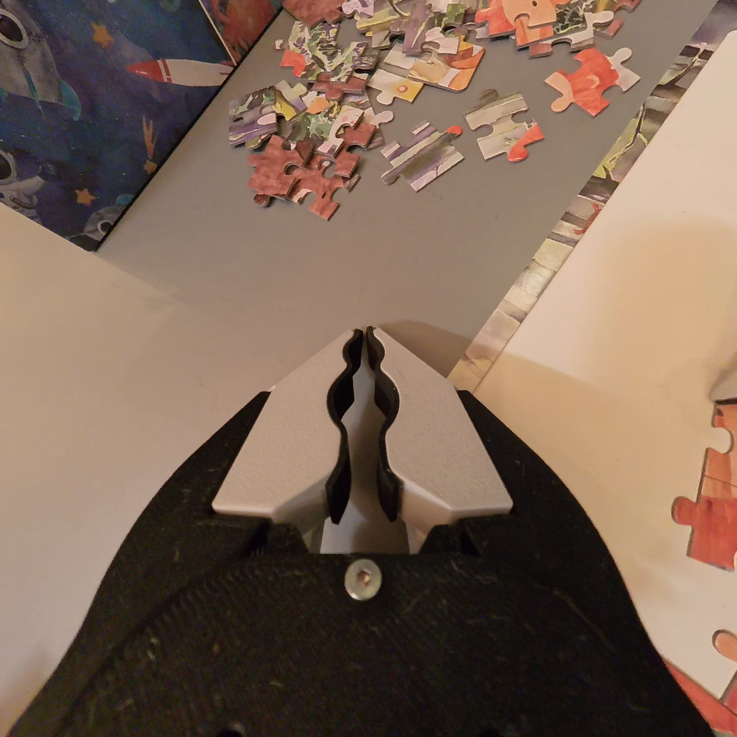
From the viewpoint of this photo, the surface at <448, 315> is 5.9 in away.
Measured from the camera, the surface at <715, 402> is 4.9 in away.
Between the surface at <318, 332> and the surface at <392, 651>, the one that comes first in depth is the surface at <392, 651>.
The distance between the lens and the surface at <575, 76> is 6.4 in.
